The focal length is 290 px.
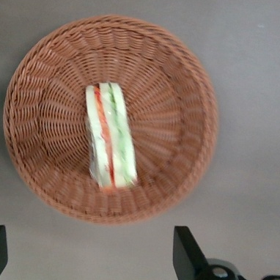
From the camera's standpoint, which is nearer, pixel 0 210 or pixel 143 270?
pixel 0 210

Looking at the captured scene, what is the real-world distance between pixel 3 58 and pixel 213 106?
12.19 inches

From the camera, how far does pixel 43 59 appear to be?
37.2 cm

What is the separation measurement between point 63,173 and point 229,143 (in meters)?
0.266

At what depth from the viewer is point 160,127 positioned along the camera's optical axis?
43.7 cm

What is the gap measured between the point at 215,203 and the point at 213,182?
0.130 feet

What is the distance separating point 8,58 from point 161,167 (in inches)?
11.19

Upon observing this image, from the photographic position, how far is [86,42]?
385 millimetres

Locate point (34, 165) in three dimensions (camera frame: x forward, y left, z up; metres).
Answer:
(0.417, 0.159, -0.038)

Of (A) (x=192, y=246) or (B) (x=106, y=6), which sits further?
(B) (x=106, y=6)

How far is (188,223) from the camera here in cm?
49.2

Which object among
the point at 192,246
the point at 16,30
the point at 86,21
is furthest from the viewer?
the point at 16,30

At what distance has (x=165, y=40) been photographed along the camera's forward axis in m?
0.362

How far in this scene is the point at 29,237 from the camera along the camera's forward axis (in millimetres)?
481

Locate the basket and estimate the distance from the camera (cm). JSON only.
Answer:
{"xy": [170, 91], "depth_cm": 42.5}

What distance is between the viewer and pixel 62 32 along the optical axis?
35.6 centimetres

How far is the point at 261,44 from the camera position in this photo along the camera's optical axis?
42.6 cm

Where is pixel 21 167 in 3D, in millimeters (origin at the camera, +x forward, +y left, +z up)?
(399, 172, -40)
